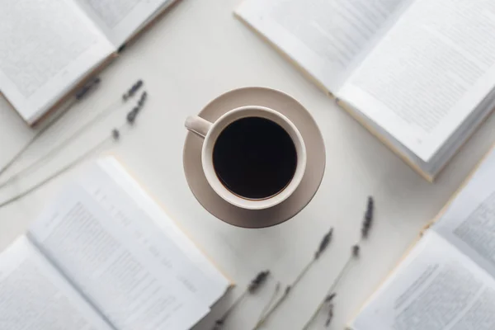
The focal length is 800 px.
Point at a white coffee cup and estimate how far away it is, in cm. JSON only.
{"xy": [216, 132], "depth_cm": 76.8}
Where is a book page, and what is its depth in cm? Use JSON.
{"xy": [153, 229], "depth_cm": 88.2}
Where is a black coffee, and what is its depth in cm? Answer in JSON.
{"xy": [254, 157], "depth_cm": 80.2}
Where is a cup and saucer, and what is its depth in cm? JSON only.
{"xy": [254, 157], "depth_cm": 80.2}
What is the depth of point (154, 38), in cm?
90.0
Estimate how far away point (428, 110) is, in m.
0.84
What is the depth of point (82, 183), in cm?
88.8
